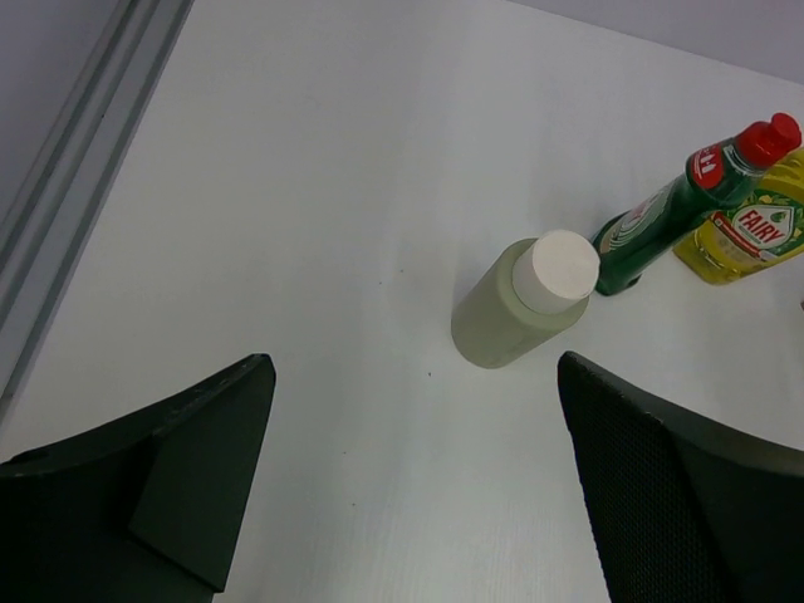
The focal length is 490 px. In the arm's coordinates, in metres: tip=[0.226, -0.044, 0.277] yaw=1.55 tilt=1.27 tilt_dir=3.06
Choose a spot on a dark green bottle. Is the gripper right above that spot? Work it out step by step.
Dark green bottle: pixel (721, 175)
Going straight down, the gripper lands at: (350, 451)
Offset right in the image ~ 0.235 m
Offset up in the image ~ 0.172 m
Image right, in the arm's axes = (cos(yaw), sin(yaw)) = (cos(1.55), sin(1.55)) = (0.021, 1.000)
Image up, in the arm's axes = (-sin(yaw), cos(yaw)) = (-1.000, 0.021)
Move = offset right * image right + offset up * image up = 0.235 * (0.021, 1.000) + 0.172 * (-1.000, 0.021) = (-0.167, 0.239) m
Target = tip + move = (0.226, -0.044) + (-0.167, 0.239) = (0.059, 0.195) m
Distance to move = sqrt((-0.167)**2 + 0.239**2) = 0.292 m
Lined up (within 0.02 m)? 0.292 >= 0.02, so no
